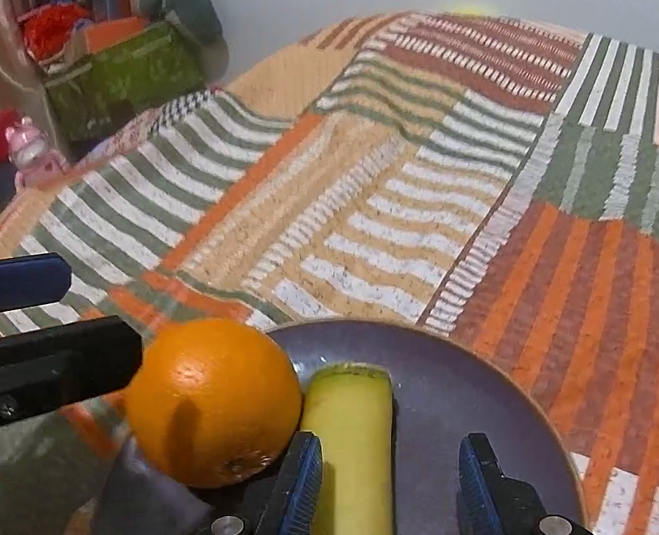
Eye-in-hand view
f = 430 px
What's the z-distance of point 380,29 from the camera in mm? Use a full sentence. Point 380,29 sits 432 mm from the camera.
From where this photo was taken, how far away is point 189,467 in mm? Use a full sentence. The scene depth at point 189,467 is 133 mm.
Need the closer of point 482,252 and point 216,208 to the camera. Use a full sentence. Looking at point 482,252 and point 216,208, the camera sits closer to point 482,252.
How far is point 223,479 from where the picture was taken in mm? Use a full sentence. The range from the camera to point 223,479 is 142 mm.
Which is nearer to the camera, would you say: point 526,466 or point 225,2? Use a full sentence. Comparing how far point 526,466 and point 225,2 are from the camera, the nearer is point 526,466.
